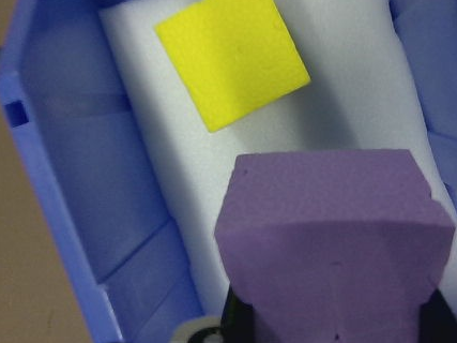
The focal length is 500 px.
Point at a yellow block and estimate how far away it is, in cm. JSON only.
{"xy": [230, 48], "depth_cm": 24.7}
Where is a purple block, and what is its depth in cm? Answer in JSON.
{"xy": [333, 239], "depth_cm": 11.5}
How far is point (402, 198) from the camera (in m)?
0.122
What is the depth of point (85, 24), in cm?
28.4
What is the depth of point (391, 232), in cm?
11.5
